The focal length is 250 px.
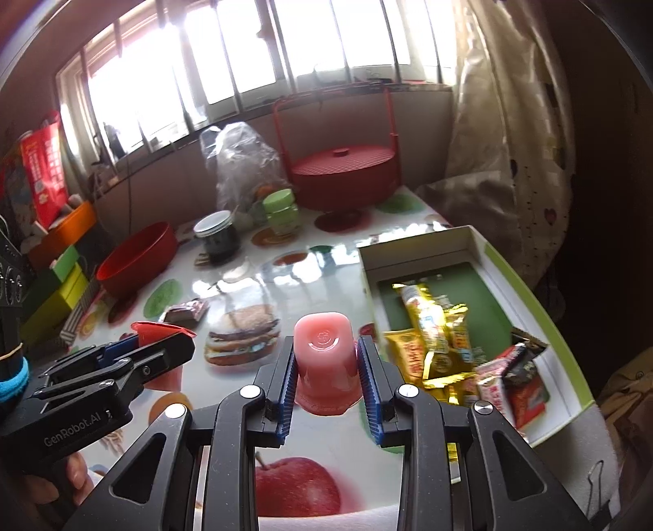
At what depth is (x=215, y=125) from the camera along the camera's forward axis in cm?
49.6

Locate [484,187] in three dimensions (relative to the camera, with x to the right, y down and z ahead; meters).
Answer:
(0.373, -0.211, 0.476)

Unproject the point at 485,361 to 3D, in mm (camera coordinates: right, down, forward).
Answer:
(134, 71, 172)

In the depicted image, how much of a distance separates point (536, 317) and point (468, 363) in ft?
0.28

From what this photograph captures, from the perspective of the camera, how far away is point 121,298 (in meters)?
0.38

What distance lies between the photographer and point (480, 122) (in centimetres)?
47.4

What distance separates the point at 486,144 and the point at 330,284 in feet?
1.96

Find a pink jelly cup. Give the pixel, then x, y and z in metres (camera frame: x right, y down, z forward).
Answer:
(324, 347), at (-0.001, 0.027, 0.095)

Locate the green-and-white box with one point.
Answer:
(569, 359)

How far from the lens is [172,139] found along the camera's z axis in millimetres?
490

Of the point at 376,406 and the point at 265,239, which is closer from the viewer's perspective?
the point at 376,406

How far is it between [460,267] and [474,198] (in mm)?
353

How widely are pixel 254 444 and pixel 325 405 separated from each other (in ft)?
0.17

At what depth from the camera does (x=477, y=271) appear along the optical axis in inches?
9.82

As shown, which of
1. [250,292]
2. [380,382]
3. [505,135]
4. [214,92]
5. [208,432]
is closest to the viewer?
[208,432]

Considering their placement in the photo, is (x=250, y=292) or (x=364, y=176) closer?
(x=250, y=292)

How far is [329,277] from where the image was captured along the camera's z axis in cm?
30.5

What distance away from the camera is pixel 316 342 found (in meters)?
0.10

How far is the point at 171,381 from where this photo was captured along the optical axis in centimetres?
12.1
